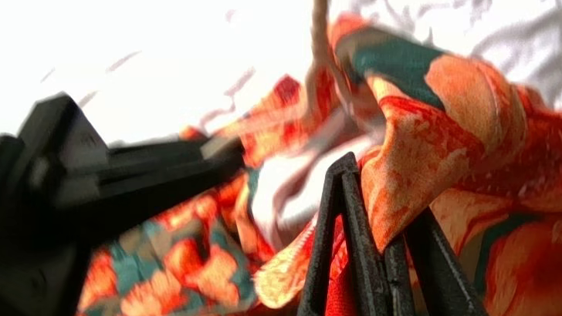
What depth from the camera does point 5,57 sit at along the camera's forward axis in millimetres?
615

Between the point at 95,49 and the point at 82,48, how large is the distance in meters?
0.014

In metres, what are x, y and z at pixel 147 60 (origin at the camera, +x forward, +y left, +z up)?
(0.614, 0.156, 0.114)

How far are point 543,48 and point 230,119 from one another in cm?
38.8

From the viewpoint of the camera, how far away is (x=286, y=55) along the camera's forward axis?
2.002 feet

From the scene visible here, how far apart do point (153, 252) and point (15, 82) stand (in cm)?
26.6

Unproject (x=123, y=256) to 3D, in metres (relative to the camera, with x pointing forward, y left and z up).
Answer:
(0.515, 0.158, -0.100)

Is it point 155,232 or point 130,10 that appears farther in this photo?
point 130,10

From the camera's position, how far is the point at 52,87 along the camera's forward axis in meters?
0.619

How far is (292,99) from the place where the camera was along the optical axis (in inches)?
22.52

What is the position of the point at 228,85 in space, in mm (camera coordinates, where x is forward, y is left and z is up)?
(600, 59, 83)

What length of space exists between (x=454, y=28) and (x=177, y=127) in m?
0.356

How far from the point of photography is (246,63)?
61.0cm

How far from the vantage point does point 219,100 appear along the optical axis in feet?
1.944

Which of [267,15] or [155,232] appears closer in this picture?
[155,232]

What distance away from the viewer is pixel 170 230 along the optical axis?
0.504 m

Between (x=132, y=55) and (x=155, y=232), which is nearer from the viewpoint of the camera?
(x=155, y=232)

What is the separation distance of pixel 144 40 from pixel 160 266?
10.98 inches

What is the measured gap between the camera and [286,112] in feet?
1.858

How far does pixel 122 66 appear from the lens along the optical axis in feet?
2.009

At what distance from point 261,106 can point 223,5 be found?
15.4 cm
